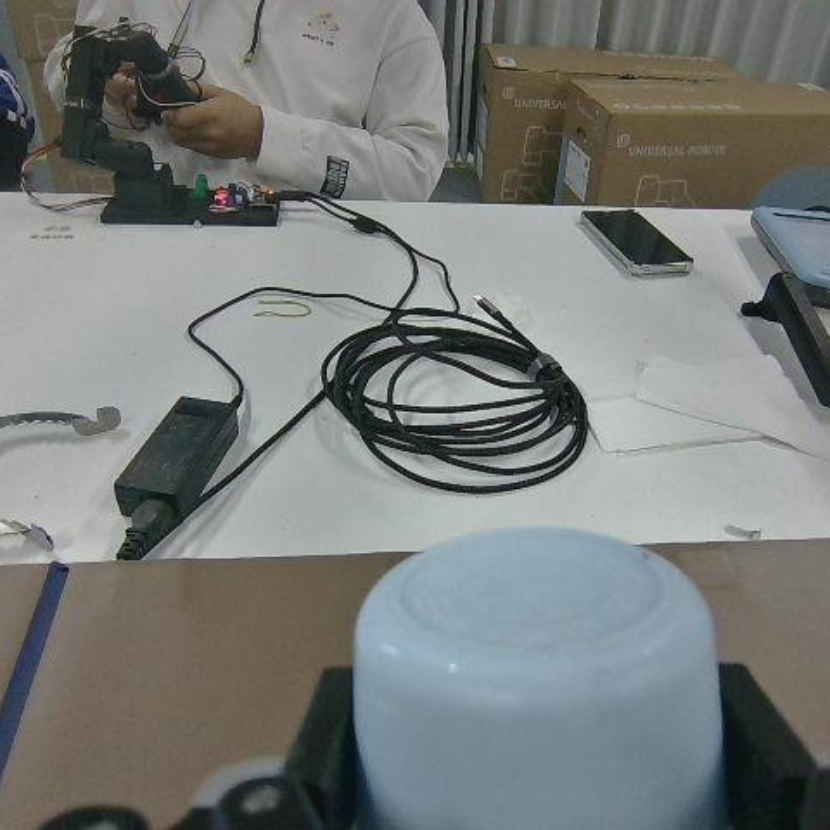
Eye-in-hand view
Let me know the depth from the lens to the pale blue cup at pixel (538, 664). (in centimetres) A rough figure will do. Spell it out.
twelve centimetres
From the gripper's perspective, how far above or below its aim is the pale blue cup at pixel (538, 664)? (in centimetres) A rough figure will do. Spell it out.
up three centimetres
